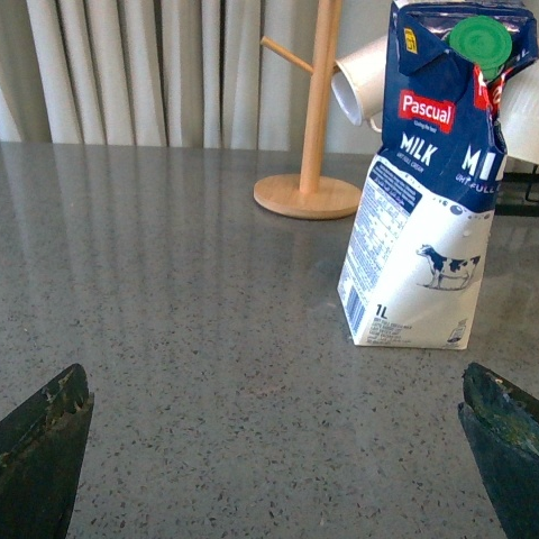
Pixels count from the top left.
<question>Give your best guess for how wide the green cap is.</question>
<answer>30 millimeters</answer>
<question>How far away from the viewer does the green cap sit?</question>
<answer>214 millimeters</answer>
